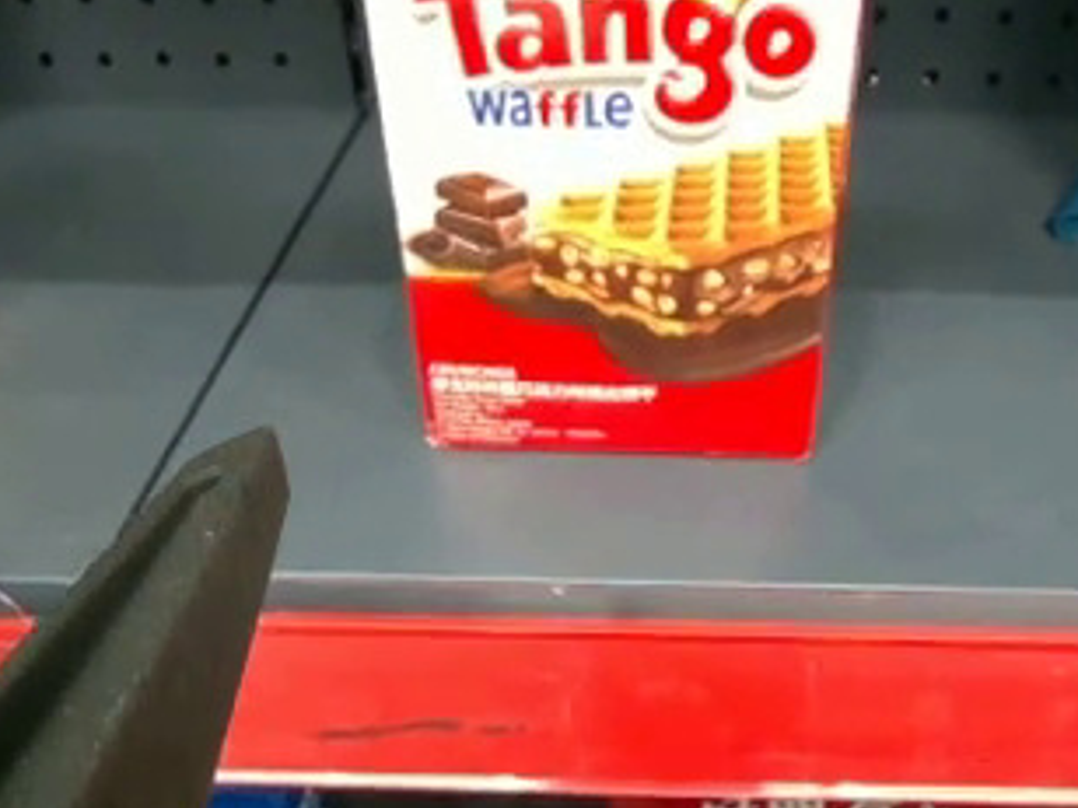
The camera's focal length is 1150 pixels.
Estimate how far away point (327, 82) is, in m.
0.486
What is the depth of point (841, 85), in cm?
25.7
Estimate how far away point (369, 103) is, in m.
0.491
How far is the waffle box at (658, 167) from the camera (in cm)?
26.8
